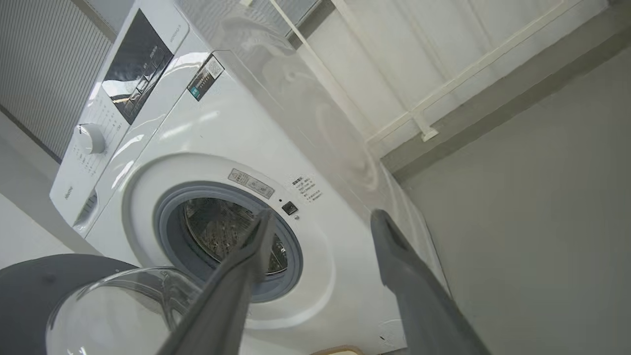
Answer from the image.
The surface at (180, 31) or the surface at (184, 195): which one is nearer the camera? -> The surface at (180, 31).
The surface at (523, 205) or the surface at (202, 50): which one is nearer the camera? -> The surface at (202, 50).
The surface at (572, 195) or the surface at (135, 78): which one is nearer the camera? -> The surface at (135, 78).
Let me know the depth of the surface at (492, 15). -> 89.2 cm.
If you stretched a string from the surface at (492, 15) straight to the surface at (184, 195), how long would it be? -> 119.4 cm.
